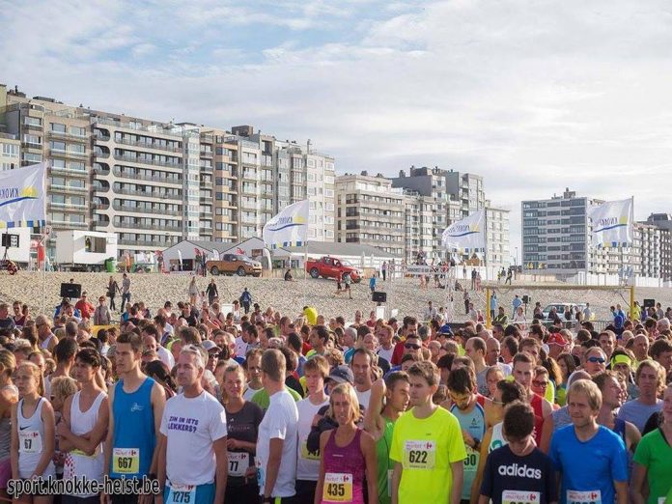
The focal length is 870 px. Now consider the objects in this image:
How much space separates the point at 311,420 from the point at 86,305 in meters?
20.5

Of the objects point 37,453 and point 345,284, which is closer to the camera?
point 37,453

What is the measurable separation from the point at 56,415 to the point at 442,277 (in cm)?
5615

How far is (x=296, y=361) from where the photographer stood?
9.36 metres

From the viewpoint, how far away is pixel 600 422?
20.9ft

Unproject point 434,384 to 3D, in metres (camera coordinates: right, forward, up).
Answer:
(0.67, 5.98, -0.91)

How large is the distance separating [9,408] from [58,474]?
0.69 meters

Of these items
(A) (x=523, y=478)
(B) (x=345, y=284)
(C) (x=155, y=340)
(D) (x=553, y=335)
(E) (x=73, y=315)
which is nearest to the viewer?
(A) (x=523, y=478)

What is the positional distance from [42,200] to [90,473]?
19.7 m

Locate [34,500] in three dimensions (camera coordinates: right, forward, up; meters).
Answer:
(-2.43, 7.04, -2.01)

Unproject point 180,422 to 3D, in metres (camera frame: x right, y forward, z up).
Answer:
(-1.14, 6.36, -1.24)

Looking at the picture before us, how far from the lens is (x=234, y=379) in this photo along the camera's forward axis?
22.1 feet

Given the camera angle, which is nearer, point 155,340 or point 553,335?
point 155,340

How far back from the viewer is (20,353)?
894 centimetres

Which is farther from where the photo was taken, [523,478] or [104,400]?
[104,400]

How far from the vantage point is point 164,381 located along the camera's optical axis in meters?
7.89

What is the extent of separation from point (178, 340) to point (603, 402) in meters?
6.82

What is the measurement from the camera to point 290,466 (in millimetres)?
6551

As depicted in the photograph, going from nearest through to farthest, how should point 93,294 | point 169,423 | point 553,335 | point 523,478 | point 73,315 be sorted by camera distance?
point 523,478 < point 169,423 < point 553,335 < point 73,315 < point 93,294

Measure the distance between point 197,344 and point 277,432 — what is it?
4.17m

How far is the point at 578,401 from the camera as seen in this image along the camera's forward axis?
18.5 ft

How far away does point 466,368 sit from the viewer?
671cm

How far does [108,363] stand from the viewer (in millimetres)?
7680
